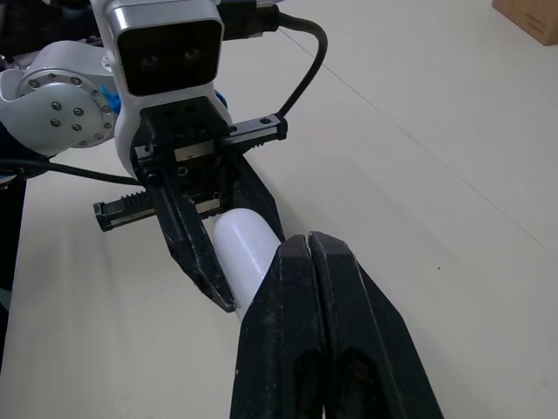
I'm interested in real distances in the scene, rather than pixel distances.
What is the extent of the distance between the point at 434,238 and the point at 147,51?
23.2cm

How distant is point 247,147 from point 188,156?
3.0 cm

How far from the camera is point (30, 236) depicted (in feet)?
1.082

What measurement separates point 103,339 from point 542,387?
287 mm

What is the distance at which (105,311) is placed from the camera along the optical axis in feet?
0.873

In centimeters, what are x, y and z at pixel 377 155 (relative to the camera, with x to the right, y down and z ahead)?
(9.4, -5.4, 32.9)

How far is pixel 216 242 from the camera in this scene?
0.127 m

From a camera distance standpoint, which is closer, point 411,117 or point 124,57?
point 124,57

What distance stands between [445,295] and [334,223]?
0.322 ft

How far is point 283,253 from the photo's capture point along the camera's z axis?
0.078 metres

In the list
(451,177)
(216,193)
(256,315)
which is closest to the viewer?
(256,315)

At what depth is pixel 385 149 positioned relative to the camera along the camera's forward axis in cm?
33.3

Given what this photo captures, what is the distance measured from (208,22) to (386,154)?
24.1 cm

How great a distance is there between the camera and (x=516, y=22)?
429 millimetres

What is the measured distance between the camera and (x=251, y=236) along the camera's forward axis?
0.120 m

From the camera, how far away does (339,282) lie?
68 millimetres

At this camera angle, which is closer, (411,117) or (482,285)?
(482,285)

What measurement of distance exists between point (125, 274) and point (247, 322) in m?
0.254

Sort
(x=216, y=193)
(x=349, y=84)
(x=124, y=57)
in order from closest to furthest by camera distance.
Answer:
(x=124, y=57)
(x=216, y=193)
(x=349, y=84)

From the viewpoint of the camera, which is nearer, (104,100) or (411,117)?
(104,100)

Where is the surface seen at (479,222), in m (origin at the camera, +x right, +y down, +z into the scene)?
(0.157, 0.008, 0.266)

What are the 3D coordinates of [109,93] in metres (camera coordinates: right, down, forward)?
(-0.102, -0.070, 0.203)

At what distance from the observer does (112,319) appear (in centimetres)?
26.1
